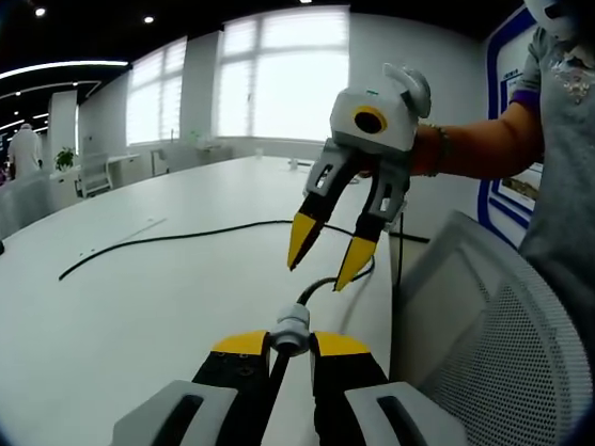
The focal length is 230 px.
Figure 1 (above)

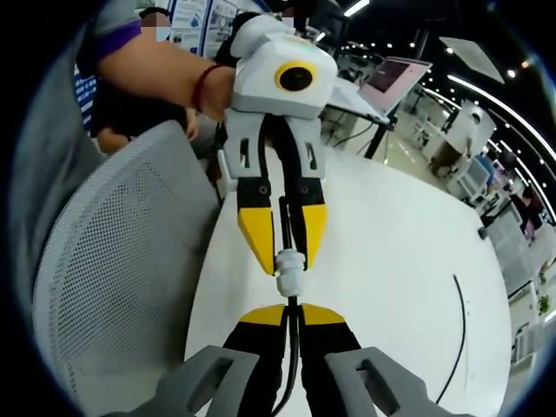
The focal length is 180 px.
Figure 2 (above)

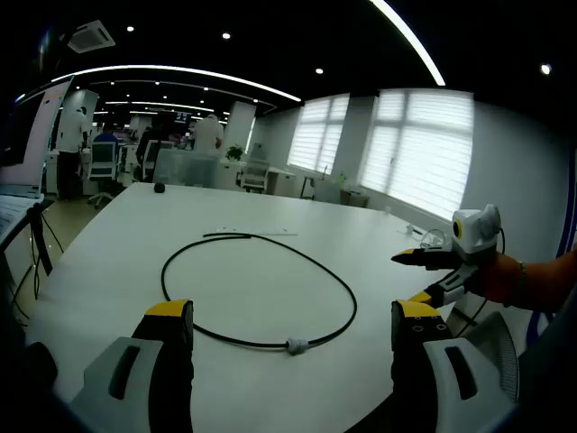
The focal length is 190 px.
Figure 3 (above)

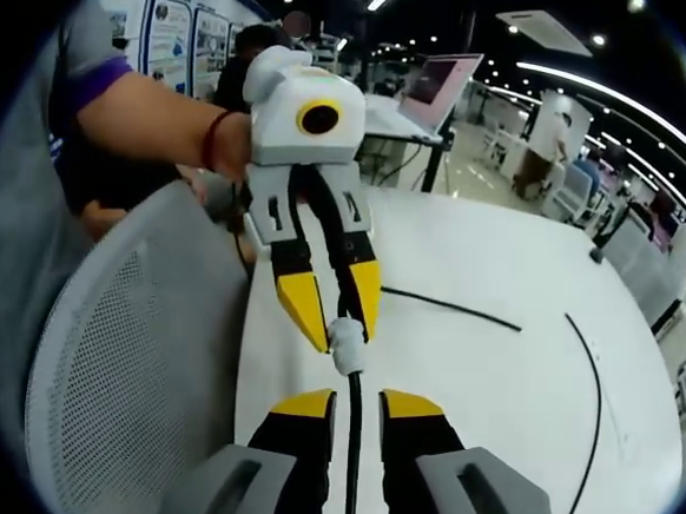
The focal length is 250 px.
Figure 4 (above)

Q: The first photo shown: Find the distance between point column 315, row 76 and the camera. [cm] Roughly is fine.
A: 223 centimetres.
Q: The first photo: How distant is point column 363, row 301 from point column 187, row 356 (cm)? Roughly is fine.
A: 26 centimetres.
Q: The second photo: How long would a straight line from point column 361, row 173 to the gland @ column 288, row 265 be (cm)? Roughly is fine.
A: 43 centimetres.
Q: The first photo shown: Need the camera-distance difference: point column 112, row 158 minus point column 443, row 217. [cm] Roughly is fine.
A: 64 centimetres.
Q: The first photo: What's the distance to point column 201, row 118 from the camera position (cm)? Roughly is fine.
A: 290 centimetres.
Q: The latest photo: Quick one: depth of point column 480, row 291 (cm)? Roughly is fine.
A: 36 centimetres.
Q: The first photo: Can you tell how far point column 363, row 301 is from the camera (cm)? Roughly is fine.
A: 32 centimetres.
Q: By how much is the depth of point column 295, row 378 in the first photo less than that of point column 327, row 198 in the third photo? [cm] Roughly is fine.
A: 175 centimetres.
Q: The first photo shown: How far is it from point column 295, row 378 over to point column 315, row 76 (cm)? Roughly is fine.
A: 277 centimetres.
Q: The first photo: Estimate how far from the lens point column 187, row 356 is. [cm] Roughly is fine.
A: 20 centimetres.
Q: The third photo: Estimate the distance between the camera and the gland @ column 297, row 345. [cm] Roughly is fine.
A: 24 centimetres.
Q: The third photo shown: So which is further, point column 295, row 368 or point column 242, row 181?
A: Point column 242, row 181.
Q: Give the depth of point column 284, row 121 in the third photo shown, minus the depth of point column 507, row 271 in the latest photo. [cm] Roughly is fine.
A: 539 centimetres.
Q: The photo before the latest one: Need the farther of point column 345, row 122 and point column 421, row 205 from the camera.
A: Point column 345, row 122.
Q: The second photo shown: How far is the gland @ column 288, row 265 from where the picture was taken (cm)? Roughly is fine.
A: 11 centimetres.
